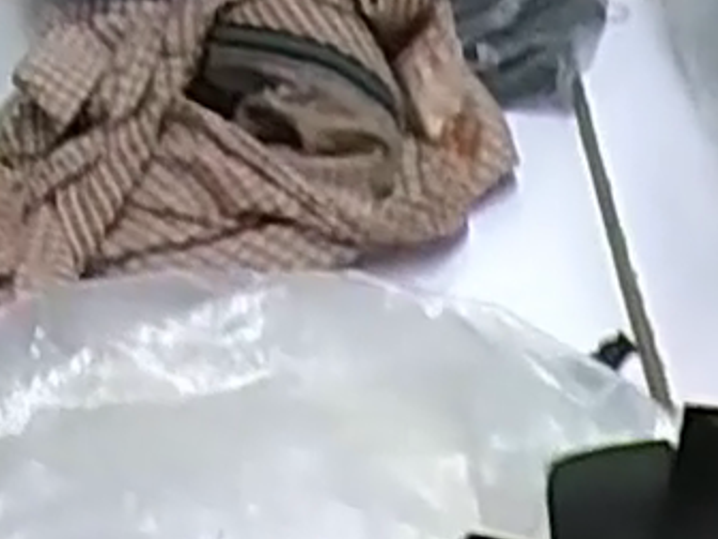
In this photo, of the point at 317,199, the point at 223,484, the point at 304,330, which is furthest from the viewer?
the point at 317,199

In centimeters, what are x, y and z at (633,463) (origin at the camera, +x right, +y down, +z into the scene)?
(8.9, 6.3, 51.1)

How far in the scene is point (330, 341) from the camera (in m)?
0.56

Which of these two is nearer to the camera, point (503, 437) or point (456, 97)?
point (503, 437)

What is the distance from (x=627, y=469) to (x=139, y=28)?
1.489ft

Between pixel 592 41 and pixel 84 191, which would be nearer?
pixel 84 191

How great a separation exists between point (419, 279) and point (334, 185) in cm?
6.2

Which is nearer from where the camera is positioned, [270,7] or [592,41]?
[270,7]

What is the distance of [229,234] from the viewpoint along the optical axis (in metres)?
0.76

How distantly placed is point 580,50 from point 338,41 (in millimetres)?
179

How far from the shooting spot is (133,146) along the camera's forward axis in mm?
778

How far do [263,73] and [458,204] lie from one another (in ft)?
0.39

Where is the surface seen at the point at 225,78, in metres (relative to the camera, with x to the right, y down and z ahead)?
(-0.070, -0.099, 0.806)

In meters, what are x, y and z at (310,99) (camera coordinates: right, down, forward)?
(-0.024, -0.083, 0.763)

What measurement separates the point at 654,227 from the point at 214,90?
0.794 feet

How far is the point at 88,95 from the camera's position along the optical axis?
2.731ft

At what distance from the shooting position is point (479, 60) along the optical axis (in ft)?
2.86

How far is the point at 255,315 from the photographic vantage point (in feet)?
1.80

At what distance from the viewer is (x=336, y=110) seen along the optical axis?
0.76 metres

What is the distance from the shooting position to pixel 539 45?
88.9 centimetres

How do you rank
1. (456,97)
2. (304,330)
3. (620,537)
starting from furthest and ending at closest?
1. (456,97)
2. (304,330)
3. (620,537)

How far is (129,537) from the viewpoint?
61.1 centimetres

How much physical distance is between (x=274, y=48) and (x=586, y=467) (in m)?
0.34
